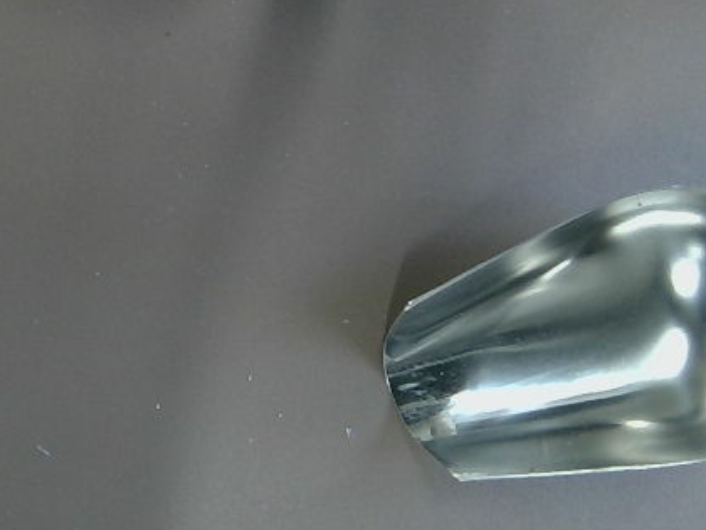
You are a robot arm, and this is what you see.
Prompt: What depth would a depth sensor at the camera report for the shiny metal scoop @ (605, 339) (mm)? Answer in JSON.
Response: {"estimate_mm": 295}

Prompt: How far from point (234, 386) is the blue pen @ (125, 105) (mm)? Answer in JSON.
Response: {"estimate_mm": null}

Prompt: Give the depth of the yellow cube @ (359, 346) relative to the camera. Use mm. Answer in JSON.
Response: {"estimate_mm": null}

